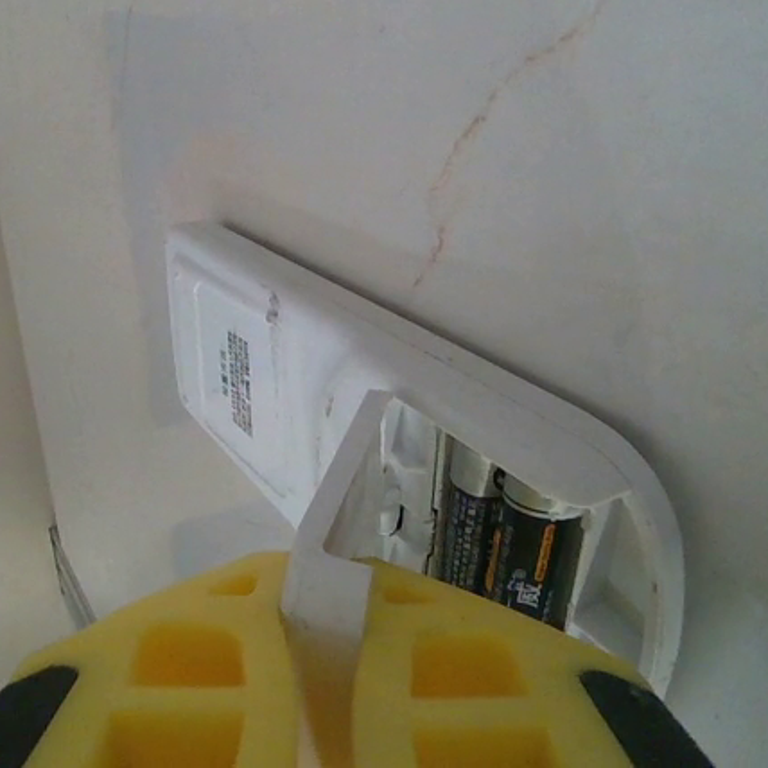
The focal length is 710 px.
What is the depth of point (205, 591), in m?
0.078
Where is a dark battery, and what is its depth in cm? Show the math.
Position in the image: (539, 533)
Edges: (495, 544), (572, 559)
Apparent size = sqrt((572 - 495)^2 + (559 - 544)^2) = 78 px
Actual size: about 1.0 cm
Distance = focal length * actual size / apparent size = 710 * 1.0 / 78 = 9.1 cm
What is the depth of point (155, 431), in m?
0.301
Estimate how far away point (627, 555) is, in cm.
9.0
